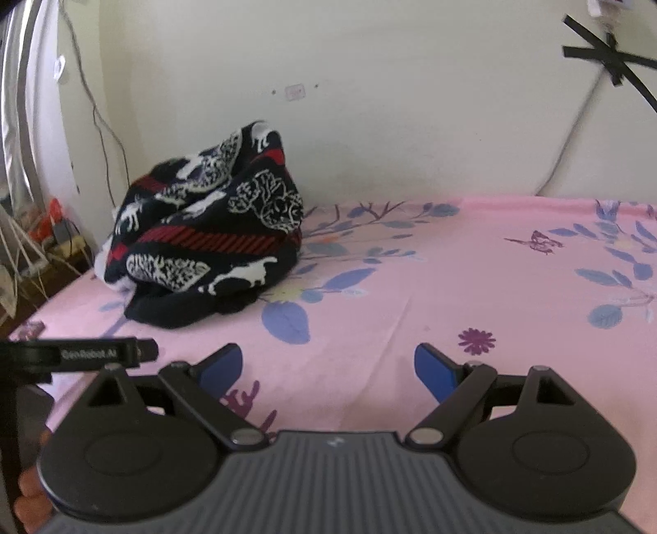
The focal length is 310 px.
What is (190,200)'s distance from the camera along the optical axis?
12.00 inches

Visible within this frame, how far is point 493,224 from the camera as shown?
356 mm

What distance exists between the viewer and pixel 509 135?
34.1cm

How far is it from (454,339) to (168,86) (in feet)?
2.21

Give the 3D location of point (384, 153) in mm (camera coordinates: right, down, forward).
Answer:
(72, -179, 422)

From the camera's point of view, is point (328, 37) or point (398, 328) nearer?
point (398, 328)

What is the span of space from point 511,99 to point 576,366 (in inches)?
14.12

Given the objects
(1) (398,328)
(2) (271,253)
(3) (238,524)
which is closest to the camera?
(3) (238,524)

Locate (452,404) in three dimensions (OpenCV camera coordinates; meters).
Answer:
(0.029, 0.033, 0.068)

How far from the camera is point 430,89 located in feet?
1.15

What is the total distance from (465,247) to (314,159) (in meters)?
0.28

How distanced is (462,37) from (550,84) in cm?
13.7

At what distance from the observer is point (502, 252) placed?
28.2cm

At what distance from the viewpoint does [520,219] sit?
1.171ft

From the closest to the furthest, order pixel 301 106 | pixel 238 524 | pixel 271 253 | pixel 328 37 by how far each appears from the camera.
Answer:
pixel 238 524, pixel 271 253, pixel 328 37, pixel 301 106

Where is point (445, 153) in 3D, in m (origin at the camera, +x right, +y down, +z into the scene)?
(0.156, -0.172, 0.391)

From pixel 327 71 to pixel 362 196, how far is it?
207 millimetres

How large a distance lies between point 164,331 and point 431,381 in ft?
0.78

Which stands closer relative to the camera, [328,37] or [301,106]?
[328,37]

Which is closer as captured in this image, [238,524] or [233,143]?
[238,524]

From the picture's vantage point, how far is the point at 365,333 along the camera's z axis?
0.674ft

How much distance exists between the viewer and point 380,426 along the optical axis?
0.14 meters

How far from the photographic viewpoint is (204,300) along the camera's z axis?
0.24m
